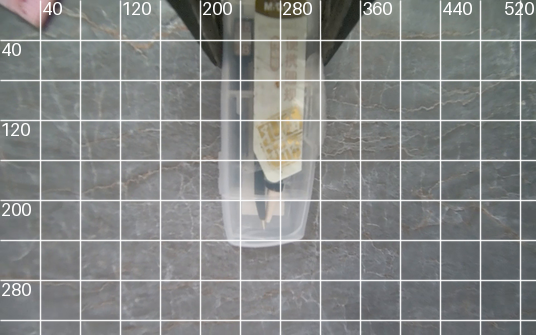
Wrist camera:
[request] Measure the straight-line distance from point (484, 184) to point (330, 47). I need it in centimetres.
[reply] ~12.1 centimeters
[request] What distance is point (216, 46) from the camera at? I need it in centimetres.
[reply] ~7.9 centimeters
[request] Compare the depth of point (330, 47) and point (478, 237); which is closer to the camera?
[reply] point (330, 47)
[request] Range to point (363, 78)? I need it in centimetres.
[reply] ~10.2 centimeters
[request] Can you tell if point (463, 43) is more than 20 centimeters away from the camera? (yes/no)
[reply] no
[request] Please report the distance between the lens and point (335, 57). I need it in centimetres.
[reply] ~10.0 centimeters
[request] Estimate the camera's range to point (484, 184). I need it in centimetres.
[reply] ~11.0 centimeters
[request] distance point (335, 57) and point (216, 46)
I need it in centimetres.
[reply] ~6.2 centimeters
